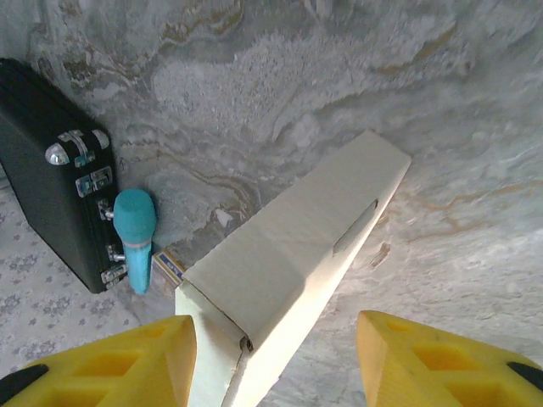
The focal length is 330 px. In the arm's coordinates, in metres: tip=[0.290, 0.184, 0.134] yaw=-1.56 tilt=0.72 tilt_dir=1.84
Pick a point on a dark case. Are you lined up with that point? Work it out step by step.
Dark case: at (57, 161)
Where the gripper would land if it went straight down: (276, 329)
Offset right in the image: about -0.320 m
Offset up in the image: about -0.069 m (as if seen from straight overhead; perspective puts the point's pixel above the landing spot)
Image right, in the arm's axes = (cos(yaw), sin(yaw)) = (cos(-1.56), sin(-1.56)) = (0.011, -1.000)
Image up, in the arm's axes = (-sin(yaw), cos(yaw)) = (1.000, 0.011)
Move = offset right * image right + offset up * image up = -0.320 * (0.011, -1.000) + (-0.069) * (1.000, 0.011) = (-0.073, 0.319) m
New position = tip + move = (0.290, 0.184) + (-0.073, 0.319) = (0.217, 0.503) m
Distance to move = sqrt((-0.073)^2 + 0.319^2) = 0.327 m
Lined up (within 0.02 m)? 0.327 >= 0.02, so no
